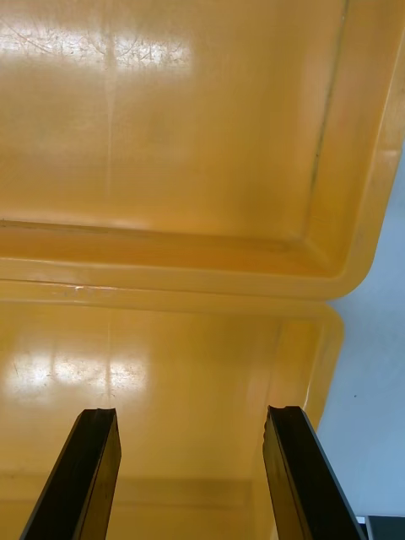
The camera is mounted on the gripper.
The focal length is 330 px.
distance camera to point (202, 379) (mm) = 305
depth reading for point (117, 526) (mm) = 341
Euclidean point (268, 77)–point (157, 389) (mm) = 272
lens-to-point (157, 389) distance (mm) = 307
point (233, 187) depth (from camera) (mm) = 249
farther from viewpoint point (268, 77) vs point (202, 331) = point (202, 331)
